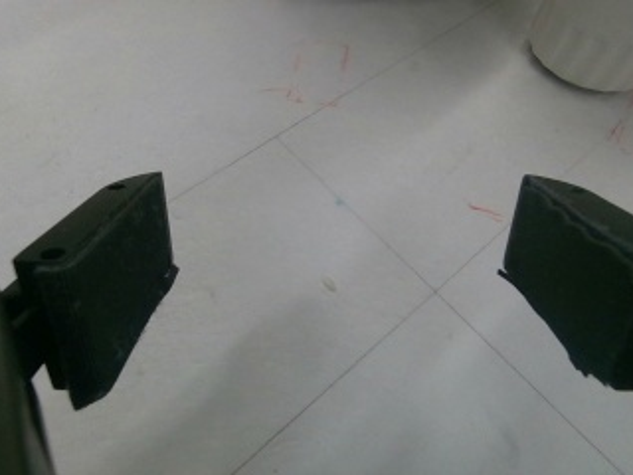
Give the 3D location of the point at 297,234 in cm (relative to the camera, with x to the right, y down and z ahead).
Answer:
(-0.7, -0.1, 16.2)

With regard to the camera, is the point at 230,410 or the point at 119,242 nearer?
the point at 119,242

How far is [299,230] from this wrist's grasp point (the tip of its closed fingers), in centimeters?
5.6

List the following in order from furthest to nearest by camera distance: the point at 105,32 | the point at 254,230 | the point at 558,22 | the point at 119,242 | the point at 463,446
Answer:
the point at 105,32 > the point at 558,22 > the point at 254,230 > the point at 463,446 > the point at 119,242

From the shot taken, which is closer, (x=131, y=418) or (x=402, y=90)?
(x=131, y=418)

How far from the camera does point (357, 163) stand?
179 millimetres

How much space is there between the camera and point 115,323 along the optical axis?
7.6 centimetres

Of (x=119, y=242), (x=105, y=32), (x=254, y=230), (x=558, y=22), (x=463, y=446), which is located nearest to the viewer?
(x=119, y=242)

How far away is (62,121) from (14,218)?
0.164 ft

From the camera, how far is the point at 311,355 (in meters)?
0.14

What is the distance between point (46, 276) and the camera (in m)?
0.06

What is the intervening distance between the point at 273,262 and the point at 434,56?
5.37 inches

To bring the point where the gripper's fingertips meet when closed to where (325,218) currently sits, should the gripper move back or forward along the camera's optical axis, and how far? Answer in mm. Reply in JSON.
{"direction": "forward", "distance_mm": 58}

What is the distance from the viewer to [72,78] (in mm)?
198

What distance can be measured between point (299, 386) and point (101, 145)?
12.9cm

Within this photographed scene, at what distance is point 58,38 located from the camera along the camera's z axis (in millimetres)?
212

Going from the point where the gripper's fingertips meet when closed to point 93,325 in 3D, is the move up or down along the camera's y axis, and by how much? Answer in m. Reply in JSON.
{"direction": "down", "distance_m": 0.019}

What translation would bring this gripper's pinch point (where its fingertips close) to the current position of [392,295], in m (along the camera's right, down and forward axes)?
(0.023, 0.025, 0.043)

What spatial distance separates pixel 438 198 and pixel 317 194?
0.05 m

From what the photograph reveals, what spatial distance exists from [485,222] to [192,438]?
12.8 centimetres

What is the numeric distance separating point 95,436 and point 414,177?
5.68 inches

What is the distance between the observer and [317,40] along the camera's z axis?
217mm

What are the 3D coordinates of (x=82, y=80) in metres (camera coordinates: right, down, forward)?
(-0.109, -0.073, 0.198)

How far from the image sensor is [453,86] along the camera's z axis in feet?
0.67

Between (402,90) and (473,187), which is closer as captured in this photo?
(473,187)

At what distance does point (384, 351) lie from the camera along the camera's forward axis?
0.464 ft

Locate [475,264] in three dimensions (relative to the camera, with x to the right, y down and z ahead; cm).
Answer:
(5.9, 1.0, 15.8)
